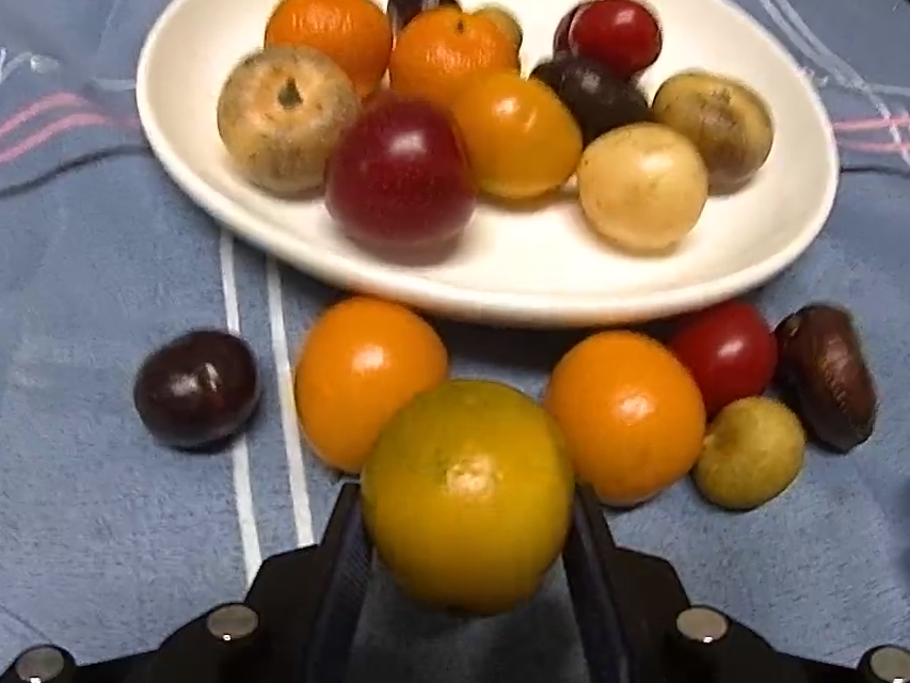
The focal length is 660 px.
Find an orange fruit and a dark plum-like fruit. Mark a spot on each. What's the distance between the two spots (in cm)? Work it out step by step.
Orange fruit: pixel (626, 409), depth ≈ 13.6 cm
Dark plum-like fruit: pixel (194, 390), depth ≈ 13.7 cm
Offset across the image ≈ 9.5 cm
Depth offset = 13.7 − 13.6 = 0.1 cm
Total distance = √(offset across the image² + depth offset²) = √(9.5² + 0.1²) = 9.5 cm
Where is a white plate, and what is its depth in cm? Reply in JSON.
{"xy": [514, 269], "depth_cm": 18.7}
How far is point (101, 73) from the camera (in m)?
0.237
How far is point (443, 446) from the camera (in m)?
0.103
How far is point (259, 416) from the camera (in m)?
0.158
